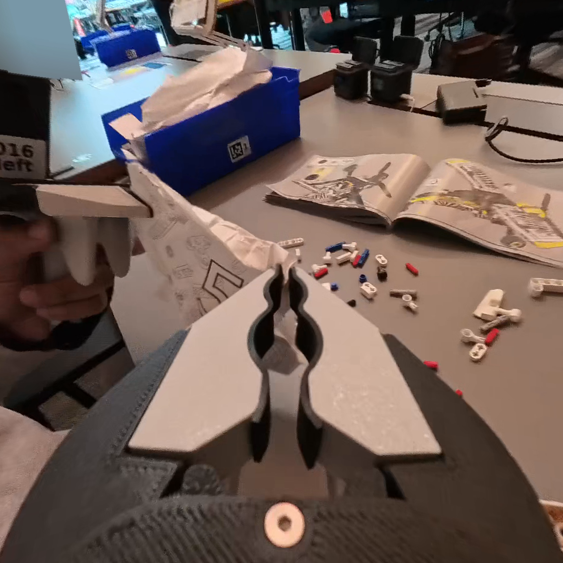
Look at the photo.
Compute the depth of the spot at x=82, y=408 in camera coordinates. In m, please. Number only. -> 1.098
I need the actual distance from the spot at x=507, y=274 to the spot at x=16, y=470, not the on-screen one. In m, please. Number only. -> 0.396
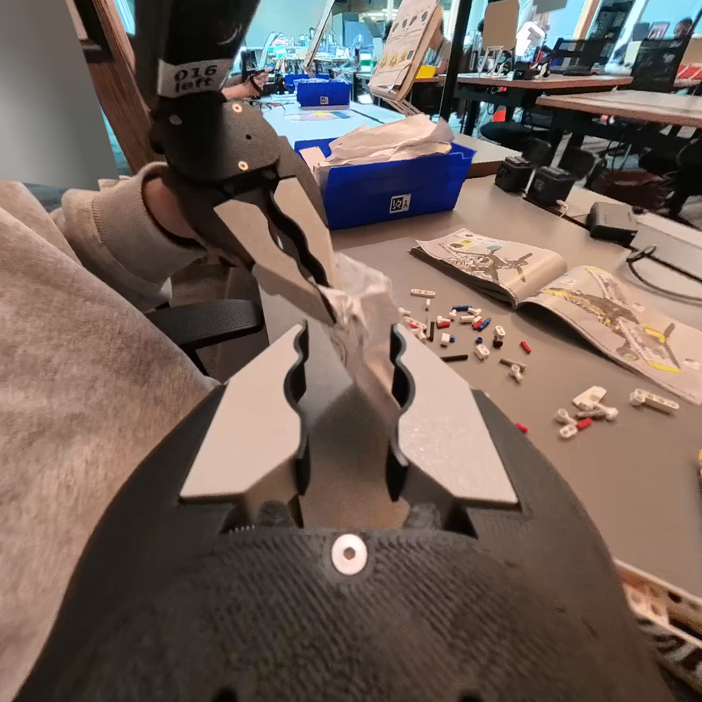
Compute the depth of the spot at x=89, y=316 in camera coordinates. In m, please. Number only. -> 0.191
I need the actual distance from the spot at x=89, y=316 to the spot at x=33, y=204, not the on-screen one. In m, please. Number only. -> 0.114
